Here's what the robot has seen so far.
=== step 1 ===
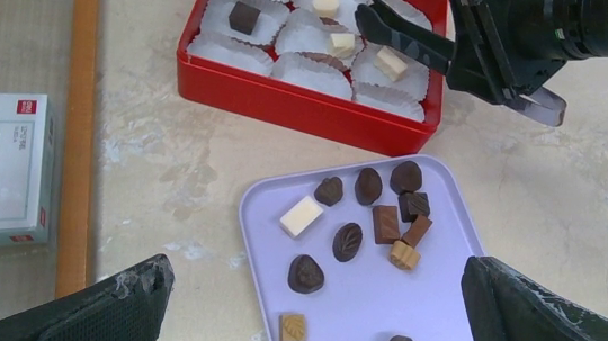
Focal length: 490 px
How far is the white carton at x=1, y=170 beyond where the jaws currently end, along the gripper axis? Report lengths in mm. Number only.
153
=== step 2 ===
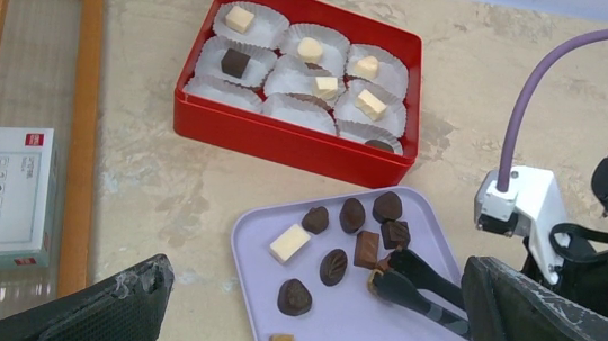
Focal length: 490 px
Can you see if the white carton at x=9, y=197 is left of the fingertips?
Yes.
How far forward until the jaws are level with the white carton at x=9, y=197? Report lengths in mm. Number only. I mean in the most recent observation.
153
